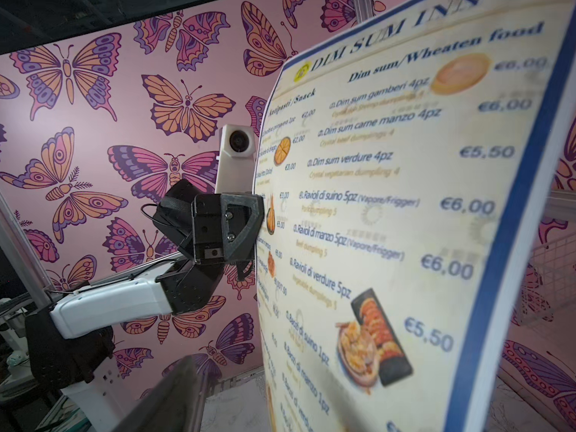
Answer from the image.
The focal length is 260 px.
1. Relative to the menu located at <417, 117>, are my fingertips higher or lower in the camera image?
Lower
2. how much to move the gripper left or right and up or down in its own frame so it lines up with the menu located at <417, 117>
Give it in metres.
Right 0.037 m, up 0.080 m
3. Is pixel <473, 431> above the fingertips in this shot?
No
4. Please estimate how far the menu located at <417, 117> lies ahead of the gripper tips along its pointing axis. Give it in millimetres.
23 mm
